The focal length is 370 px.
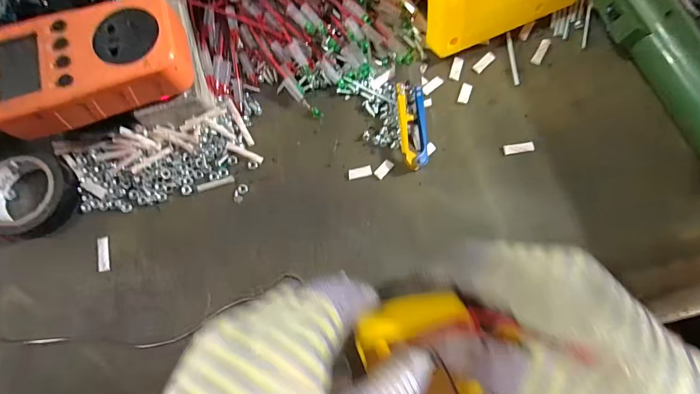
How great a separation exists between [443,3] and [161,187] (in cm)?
24.2

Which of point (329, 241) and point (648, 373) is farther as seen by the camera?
point (329, 241)

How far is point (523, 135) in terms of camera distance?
0.922ft

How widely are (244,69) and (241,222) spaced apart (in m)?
0.122

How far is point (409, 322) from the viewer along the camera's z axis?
19.3 centimetres

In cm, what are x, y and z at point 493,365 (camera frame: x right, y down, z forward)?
(6.5, 7.6, 16.4)

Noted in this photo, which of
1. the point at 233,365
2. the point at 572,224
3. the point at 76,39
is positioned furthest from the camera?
the point at 572,224

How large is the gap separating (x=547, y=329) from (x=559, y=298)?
14mm

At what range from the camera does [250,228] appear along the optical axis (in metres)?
0.264

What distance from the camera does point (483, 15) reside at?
27.3cm

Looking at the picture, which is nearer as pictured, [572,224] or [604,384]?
[604,384]

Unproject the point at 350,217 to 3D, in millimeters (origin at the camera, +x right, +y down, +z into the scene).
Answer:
(0, 15, 267)

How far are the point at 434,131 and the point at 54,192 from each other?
0.925ft

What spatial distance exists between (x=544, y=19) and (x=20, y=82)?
0.383m

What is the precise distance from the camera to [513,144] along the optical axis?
0.277 meters

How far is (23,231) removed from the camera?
0.253 meters

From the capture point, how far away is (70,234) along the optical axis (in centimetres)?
26.5

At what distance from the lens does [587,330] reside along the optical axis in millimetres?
142

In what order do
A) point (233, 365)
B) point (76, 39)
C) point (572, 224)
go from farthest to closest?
point (572, 224) > point (76, 39) > point (233, 365)

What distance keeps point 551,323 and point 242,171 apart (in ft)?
0.719

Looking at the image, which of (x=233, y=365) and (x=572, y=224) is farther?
(x=572, y=224)

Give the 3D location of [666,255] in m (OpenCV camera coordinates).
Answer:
(0.219, 0.040, 0.253)

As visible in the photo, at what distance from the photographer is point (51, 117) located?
0.233 metres
